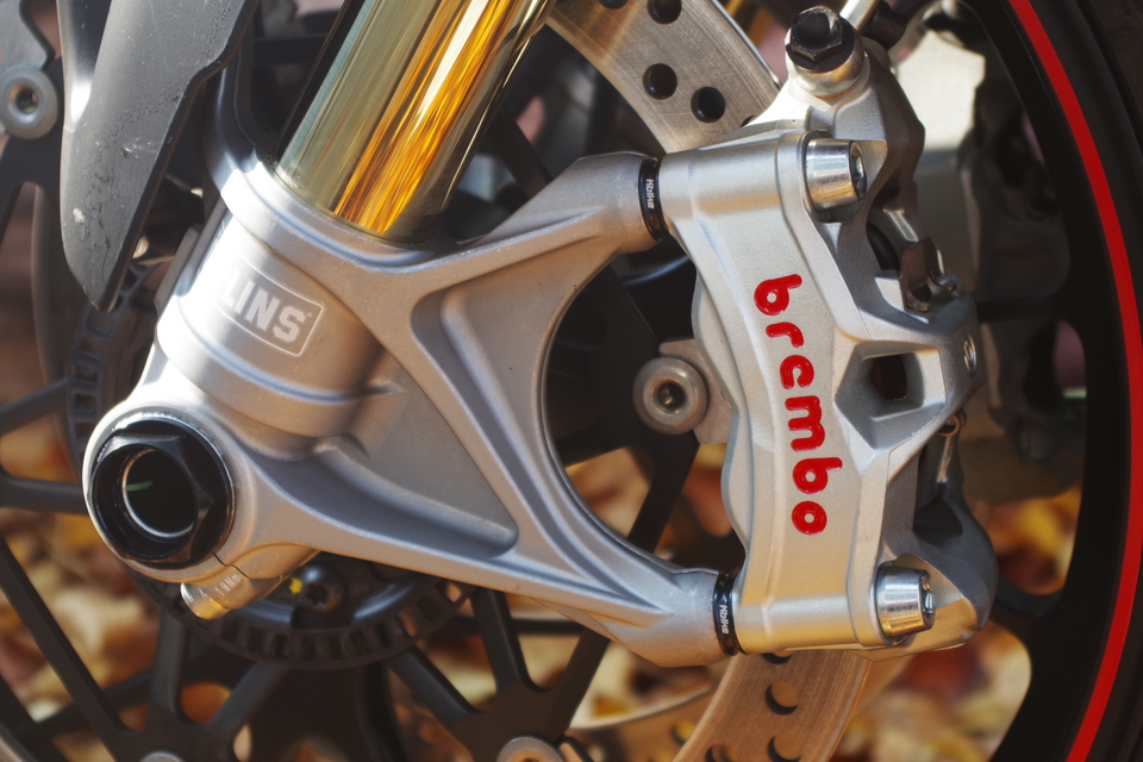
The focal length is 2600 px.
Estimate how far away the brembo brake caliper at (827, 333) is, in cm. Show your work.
Opposite edges: (799, 16), (905, 655)
Real size ≈ 15.2 cm
Apparent size = √((905 − 799)² + (655 − 16)²) = 648 px
Depth = focal length × real size ÷ apparent size = 2600 × 15.2 ÷ 648 = 61.0 cm
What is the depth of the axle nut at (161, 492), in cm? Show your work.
Opposite edges: (161, 418), (161, 567)
Real size ≈ 3.5 cm
Apparent size = 567 − 418 = 149 px
Depth = focal length × real size ÷ apparent size = 2600 × 3.5 ÷ 149 = 61.1 cm
